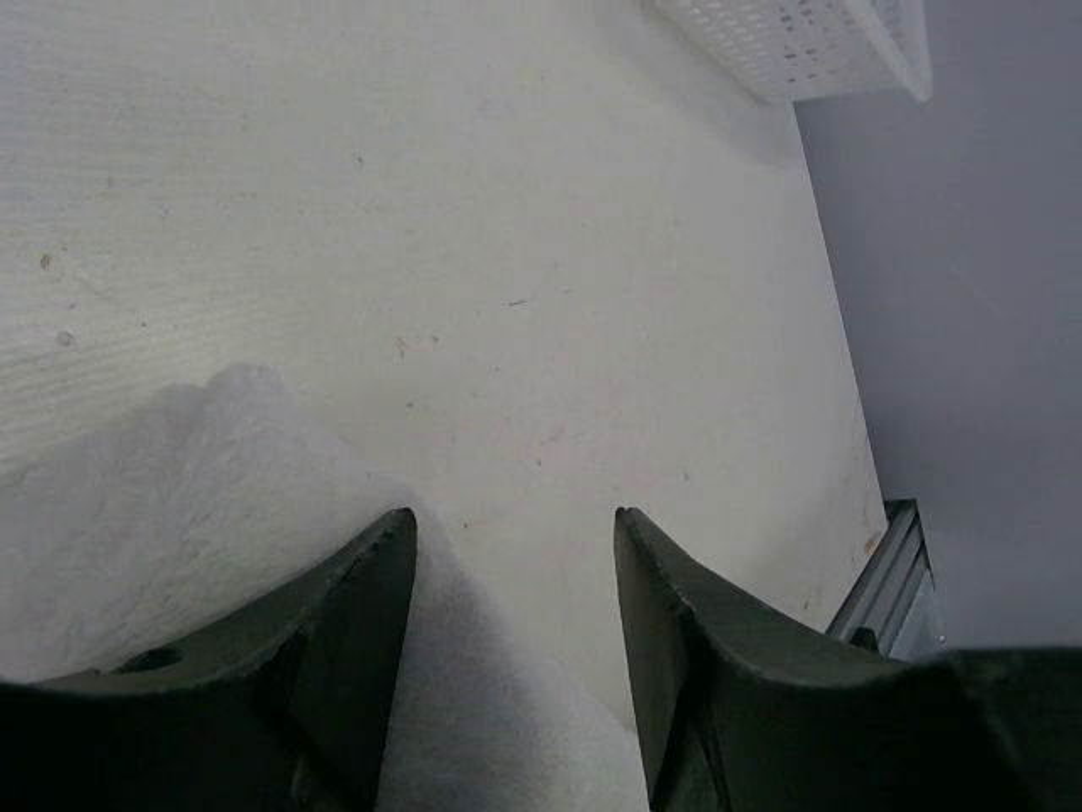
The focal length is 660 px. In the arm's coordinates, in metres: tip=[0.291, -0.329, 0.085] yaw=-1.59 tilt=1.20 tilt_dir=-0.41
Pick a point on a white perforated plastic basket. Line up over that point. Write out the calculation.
White perforated plastic basket: pixel (790, 49)
Going straight down, the gripper lands at: (339, 525)
Error right in the image ~ 0.250 m
Error up in the image ~ 0.292 m
Image right, in the arm's axes = (cos(yaw), sin(yaw)) = (cos(-1.59), sin(-1.59)) = (-0.019, -1.000)
Image up, in the arm's axes = (-sin(yaw), cos(yaw)) = (1.000, -0.019)
Move = error right * image right + error up * image up = 0.250 * (-0.019, -1.000) + 0.292 * (1.000, -0.019) = (0.287, -0.256) m
Target = tip + move = (0.291, -0.329) + (0.287, -0.256) = (0.578, -0.585) m
Distance to move = sqrt(0.287**2 + (-0.256)**2) = 0.385 m
Lined up to begin with (within 0.02 m)? 0.385 >= 0.02, so no
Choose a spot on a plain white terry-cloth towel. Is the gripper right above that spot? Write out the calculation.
Plain white terry-cloth towel: pixel (163, 520)
Going straight down, the gripper lands at: (339, 525)
Error right in the image ~ -0.052 m
Error up in the image ~ 0.000 m
Image right, in the arm's axes = (cos(yaw), sin(yaw)) = (cos(-1.59), sin(-1.59)) = (-0.019, -1.000)
Image up, in the arm's axes = (-sin(yaw), cos(yaw)) = (1.000, -0.019)
Move = error right * image right + error up * image up = -0.052 * (-0.019, -1.000) + 0.000 * (1.000, -0.019) = (0.001, 0.052) m
Target = tip + move = (0.291, -0.329) + (0.001, 0.052) = (0.292, -0.277) m
Distance to move = sqrt(0.001**2 + 0.052**2) = 0.052 m
Lined up (within 0.02 m)? 0.052 >= 0.02, so no
